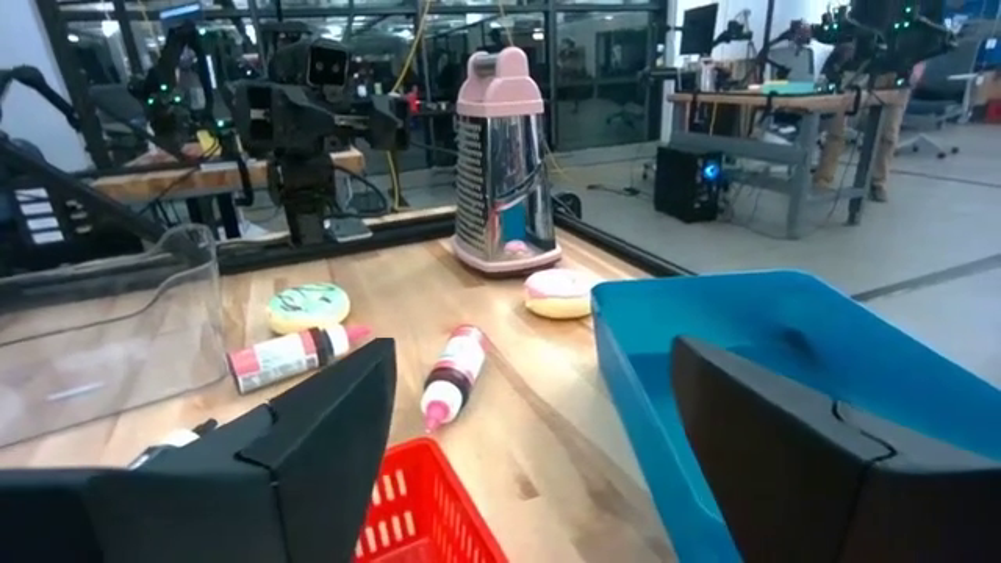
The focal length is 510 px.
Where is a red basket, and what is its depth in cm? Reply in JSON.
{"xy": [426, 526], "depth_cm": 27.4}
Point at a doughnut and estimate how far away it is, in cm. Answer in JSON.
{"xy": [310, 305], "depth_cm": 51.0}
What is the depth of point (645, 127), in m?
5.404
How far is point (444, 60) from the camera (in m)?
4.641
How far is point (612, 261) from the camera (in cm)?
64.8
